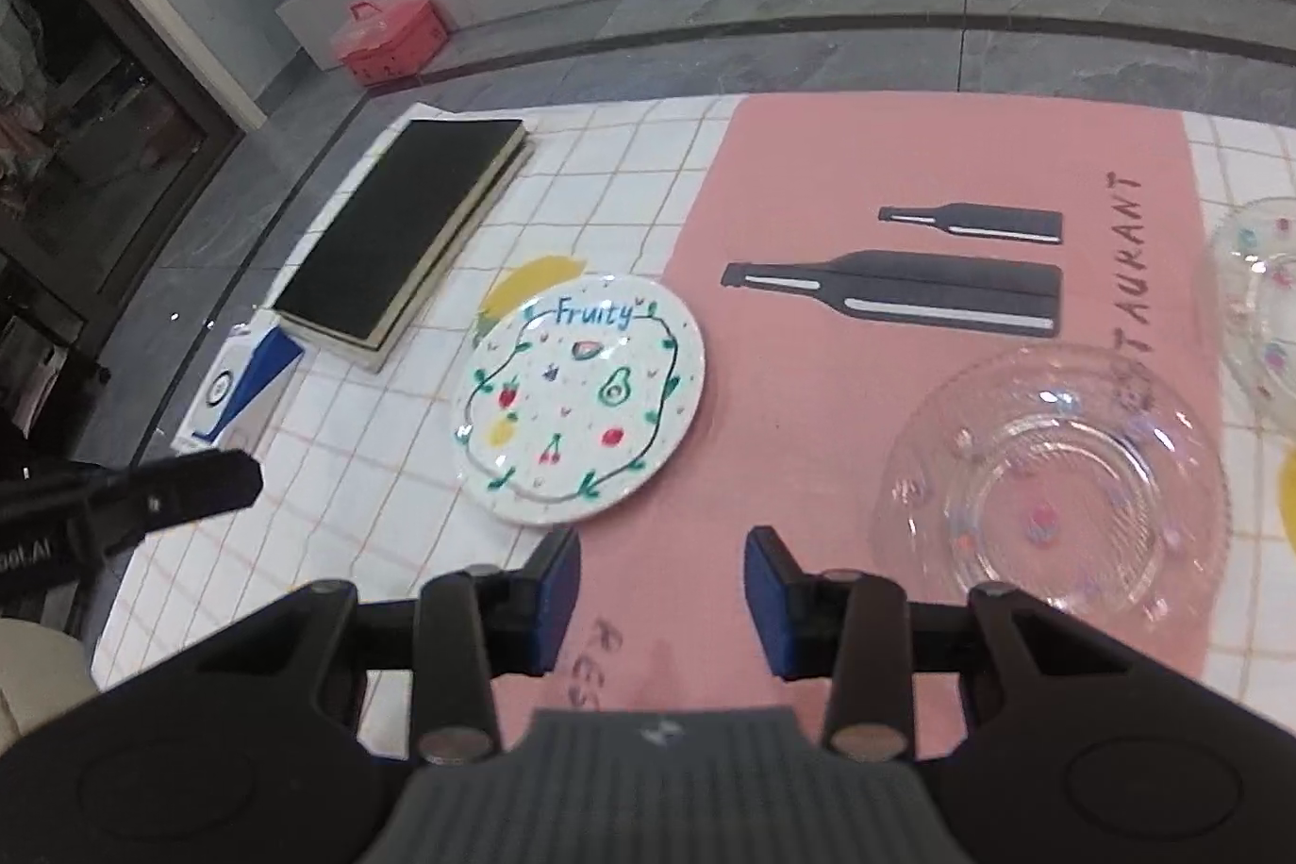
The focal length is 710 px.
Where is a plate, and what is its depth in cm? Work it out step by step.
Location: (581, 391)
Opposite edges: (476, 499), (678, 297)
Span in the image = sqrt((678 - 476)**2 + (499 - 297)**2) = 286 px
Physical span ~ 14.9 cm
Depth = focal length * physical span / span in the image = 710 * 14.9 / 286 = 37.0 cm
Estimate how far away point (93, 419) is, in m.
1.563
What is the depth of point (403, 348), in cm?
45.5
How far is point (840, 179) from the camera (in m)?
0.390
